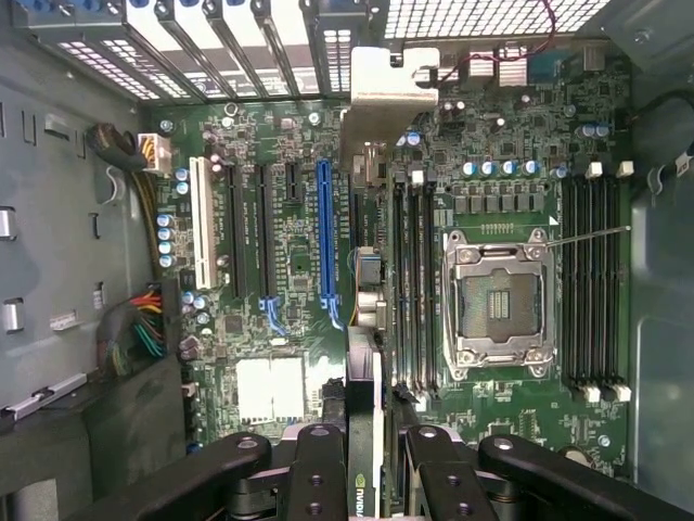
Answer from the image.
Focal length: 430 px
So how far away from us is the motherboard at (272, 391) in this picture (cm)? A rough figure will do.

29

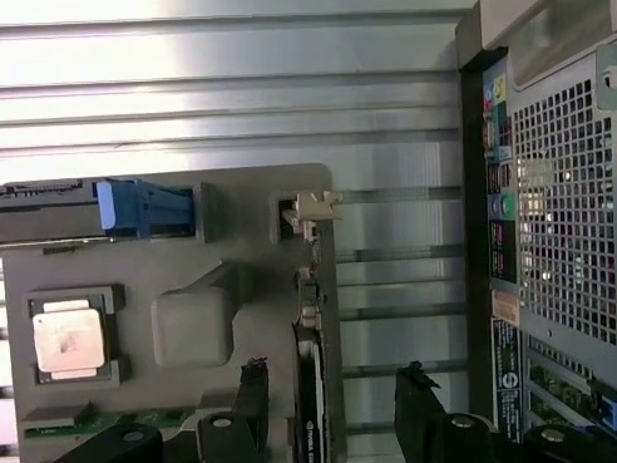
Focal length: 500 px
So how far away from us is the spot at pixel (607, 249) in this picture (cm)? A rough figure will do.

20

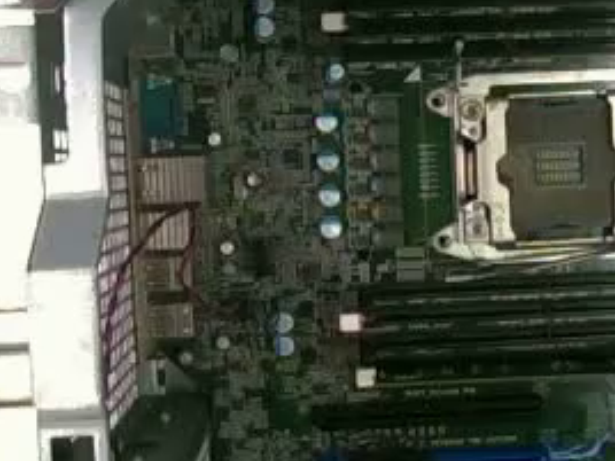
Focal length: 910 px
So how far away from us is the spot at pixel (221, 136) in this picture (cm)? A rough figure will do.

36

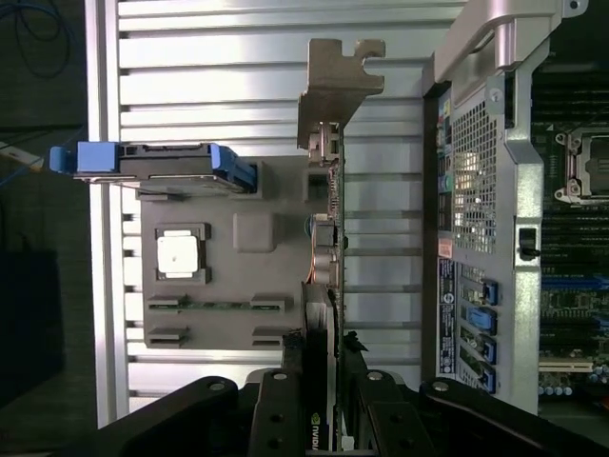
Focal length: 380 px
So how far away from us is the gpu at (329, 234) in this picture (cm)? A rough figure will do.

15

